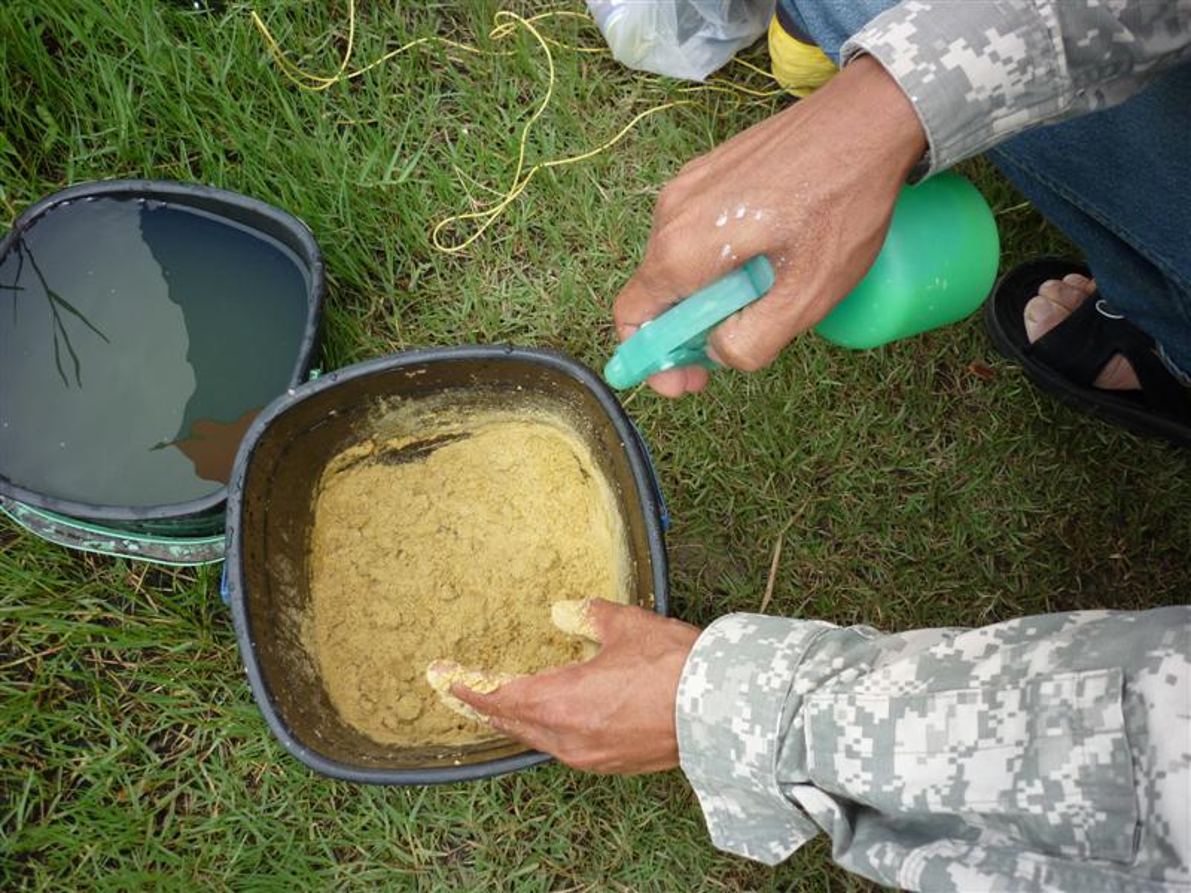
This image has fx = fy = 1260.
Question: depth of the green spray bottle
[1] 71.2 centimetres
[2] 115.9 centimetres
Answer: 1

Question: The black plastic tub at pixel x=288, y=526 farther than the cuff of sleeve at pixel x=742, y=731 by?
[1] 13.7 centimetres
[2] 21.0 centimetres
Answer: 2

Question: Depth of the surface at x=960, y=750 from the viewer?
[1] 34.3 centimetres
[2] 62.8 centimetres
[3] 114.7 centimetres
[4] 209.8 centimetres
Answer: 2

Question: Please tell me the depth of the surface at x=405, y=390 as seen from the camera.
[1] 90.9 centimetres
[2] 144.2 centimetres
Answer: 1

Question: How much is the distance from the black plastic tub at pixel x=288, y=526 to the cuff of sleeve at pixel x=742, y=731?
[1] 82.9 centimetres
[2] 37.8 centimetres
Answer: 2

Question: How far does the camera sit from the surface at x=294, y=107?
[1] 66.8 centimetres
[2] 106.8 centimetres
Answer: 2

